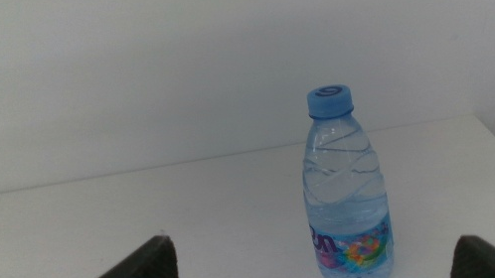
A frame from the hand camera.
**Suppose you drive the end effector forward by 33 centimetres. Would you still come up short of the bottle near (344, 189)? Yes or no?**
no

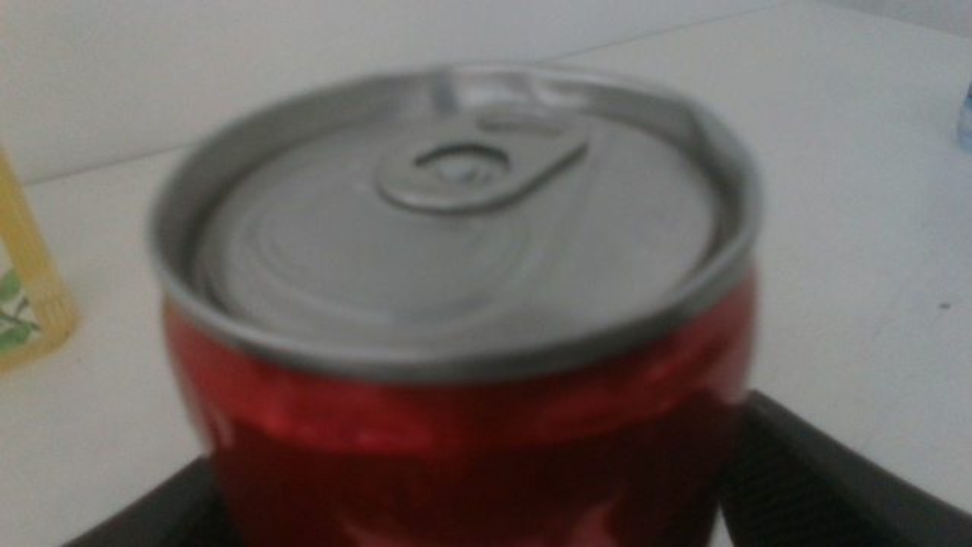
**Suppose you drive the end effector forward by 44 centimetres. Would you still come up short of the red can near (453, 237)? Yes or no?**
no

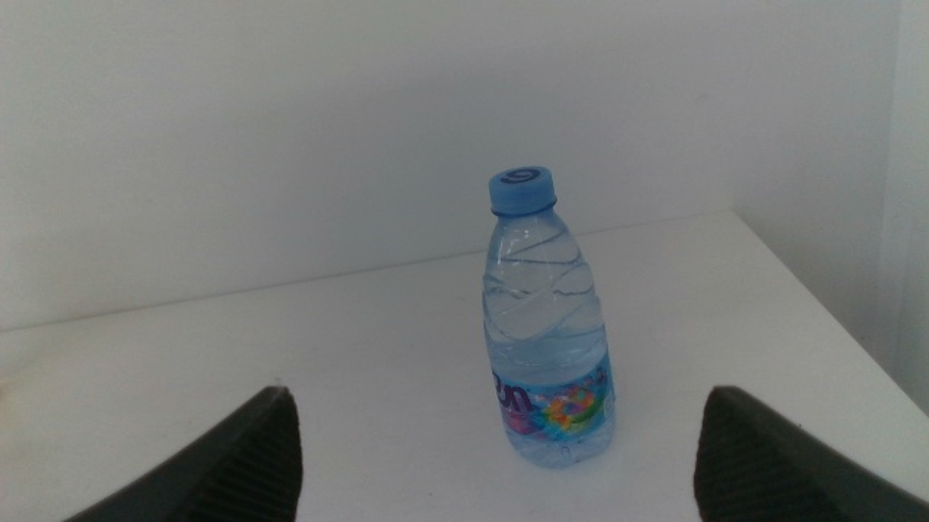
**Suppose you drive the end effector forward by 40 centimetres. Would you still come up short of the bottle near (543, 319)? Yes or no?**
no

